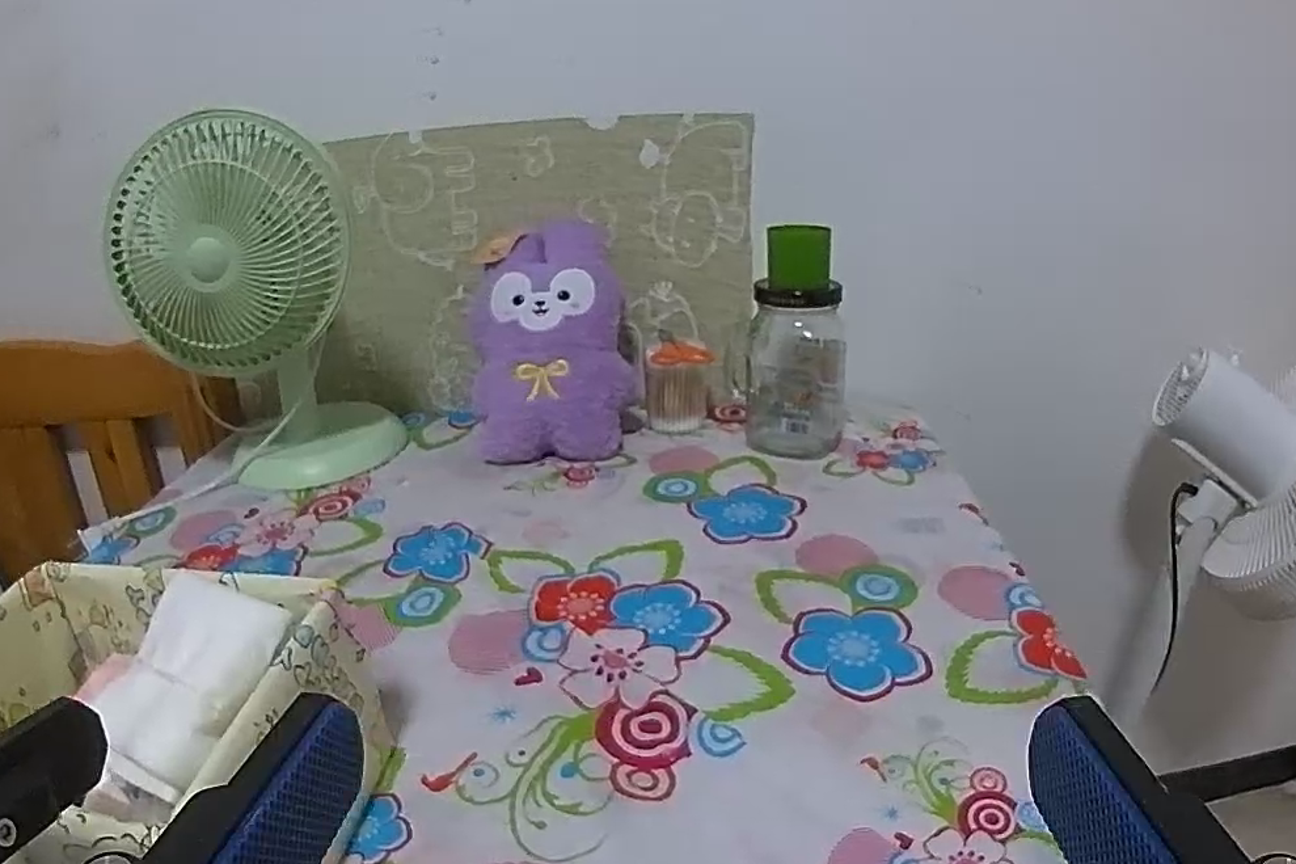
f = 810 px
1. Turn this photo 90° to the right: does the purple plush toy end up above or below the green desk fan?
below
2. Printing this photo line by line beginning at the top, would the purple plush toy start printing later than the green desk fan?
yes
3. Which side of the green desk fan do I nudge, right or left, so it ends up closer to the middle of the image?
left
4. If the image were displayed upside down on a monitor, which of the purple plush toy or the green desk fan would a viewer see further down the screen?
the green desk fan
